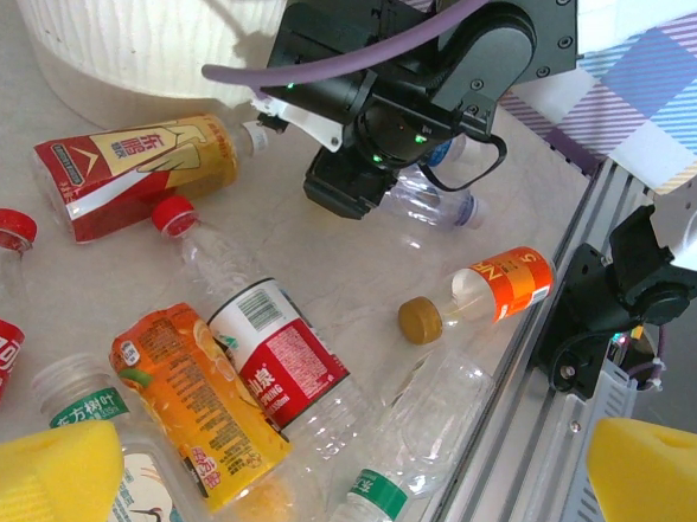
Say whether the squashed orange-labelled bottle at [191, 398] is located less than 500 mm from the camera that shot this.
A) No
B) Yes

B

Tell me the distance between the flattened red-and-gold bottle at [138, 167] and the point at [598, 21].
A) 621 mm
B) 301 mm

B

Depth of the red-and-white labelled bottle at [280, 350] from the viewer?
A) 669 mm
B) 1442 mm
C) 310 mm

C

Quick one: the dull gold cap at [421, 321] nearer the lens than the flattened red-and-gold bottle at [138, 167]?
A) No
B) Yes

A

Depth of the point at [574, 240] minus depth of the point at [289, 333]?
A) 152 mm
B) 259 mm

B

